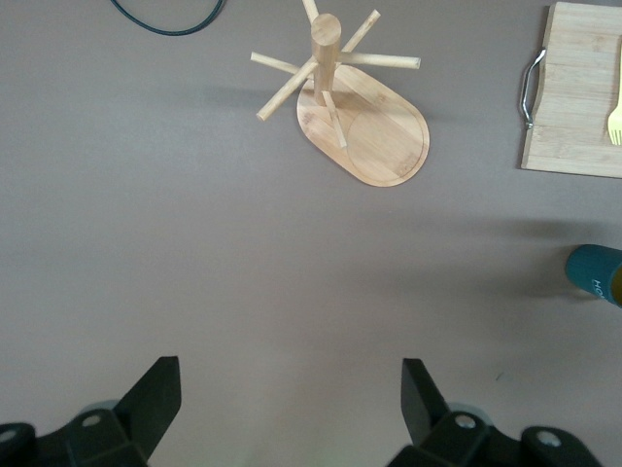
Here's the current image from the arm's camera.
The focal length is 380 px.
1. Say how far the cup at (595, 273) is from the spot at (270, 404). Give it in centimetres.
56.2
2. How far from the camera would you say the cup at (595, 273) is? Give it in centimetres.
55.6
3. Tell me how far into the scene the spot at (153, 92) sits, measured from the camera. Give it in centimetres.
58.0
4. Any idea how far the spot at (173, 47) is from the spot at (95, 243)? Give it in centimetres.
33.8
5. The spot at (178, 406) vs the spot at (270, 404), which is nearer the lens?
spot at (178, 406)
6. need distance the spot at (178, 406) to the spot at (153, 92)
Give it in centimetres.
55.5
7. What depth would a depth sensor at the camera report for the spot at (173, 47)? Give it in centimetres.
56.9
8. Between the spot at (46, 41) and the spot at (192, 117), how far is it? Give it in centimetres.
24.4
